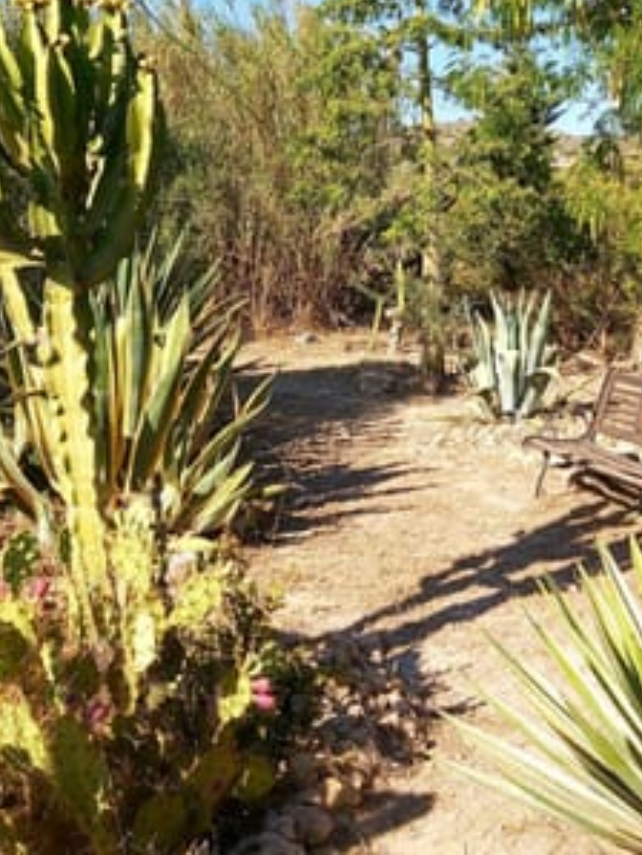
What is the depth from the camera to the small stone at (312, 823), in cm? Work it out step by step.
Edge pixels: (294, 825), (337, 825)
True size across the view ≈ 11.5 cm
Apparent size = 337 - 294 = 43 px
Focal length ≈ 980 px
Depth = focal length × true size / apparent size = 980 × 11.5 / 43 = 262.1 cm
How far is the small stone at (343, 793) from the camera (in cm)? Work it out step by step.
Edge pixels: (321, 794), (361, 794)
True size across the view ≈ 11.2 cm
Apparent size = 361 - 321 = 40 px
Depth = focal length × true size / apparent size = 980 × 11.2 / 40 = 274.4 cm
